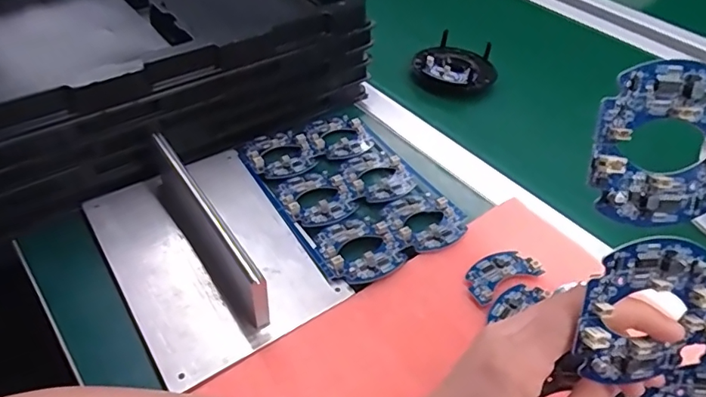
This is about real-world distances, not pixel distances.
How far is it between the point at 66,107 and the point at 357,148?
0.814 feet

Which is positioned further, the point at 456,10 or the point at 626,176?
the point at 456,10

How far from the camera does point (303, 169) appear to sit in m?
0.463

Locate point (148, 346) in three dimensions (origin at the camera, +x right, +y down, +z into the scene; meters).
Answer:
(-0.133, 0.096, 0.325)

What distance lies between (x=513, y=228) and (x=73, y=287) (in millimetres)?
339

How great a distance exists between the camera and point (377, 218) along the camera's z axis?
421mm

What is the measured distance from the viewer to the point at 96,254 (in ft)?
1.259

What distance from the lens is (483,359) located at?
8.96 inches

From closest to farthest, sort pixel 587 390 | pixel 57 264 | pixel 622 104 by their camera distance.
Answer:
1. pixel 622 104
2. pixel 587 390
3. pixel 57 264

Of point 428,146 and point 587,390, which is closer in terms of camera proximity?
point 587,390

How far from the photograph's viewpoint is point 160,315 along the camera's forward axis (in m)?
0.344

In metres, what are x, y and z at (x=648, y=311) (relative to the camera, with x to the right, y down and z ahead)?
(0.122, 0.047, 0.207)

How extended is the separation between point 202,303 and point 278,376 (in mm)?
79

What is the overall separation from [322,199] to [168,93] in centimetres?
15.3

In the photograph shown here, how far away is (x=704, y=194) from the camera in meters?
0.211

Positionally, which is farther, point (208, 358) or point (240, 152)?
point (240, 152)

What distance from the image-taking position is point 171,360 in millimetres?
320

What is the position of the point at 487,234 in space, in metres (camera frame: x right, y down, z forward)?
(0.110, 0.030, 0.412)

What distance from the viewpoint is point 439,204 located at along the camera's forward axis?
437 mm

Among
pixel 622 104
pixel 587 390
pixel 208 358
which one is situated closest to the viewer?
pixel 622 104

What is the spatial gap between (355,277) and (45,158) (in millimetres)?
246

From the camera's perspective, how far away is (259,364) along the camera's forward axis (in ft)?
1.060

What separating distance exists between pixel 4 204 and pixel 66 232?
0.047 meters
